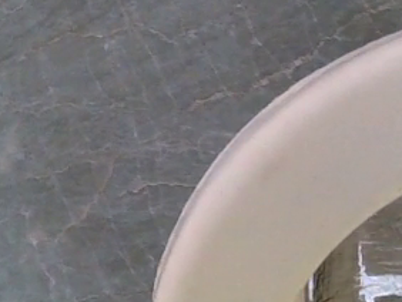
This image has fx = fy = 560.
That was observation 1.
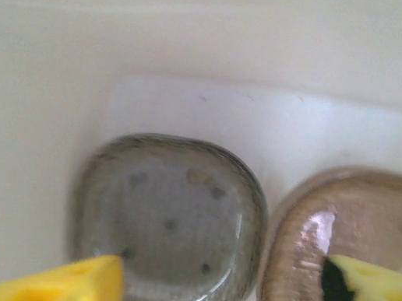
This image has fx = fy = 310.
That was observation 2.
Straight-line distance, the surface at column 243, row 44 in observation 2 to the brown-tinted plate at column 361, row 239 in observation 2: 170 millimetres.
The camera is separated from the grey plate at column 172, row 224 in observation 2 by 253 millimetres.
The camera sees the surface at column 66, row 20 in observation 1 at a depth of 249 millimetres.
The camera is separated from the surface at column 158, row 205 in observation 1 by 261 millimetres.
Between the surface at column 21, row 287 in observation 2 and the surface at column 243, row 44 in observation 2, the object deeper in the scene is the surface at column 243, row 44 in observation 2.
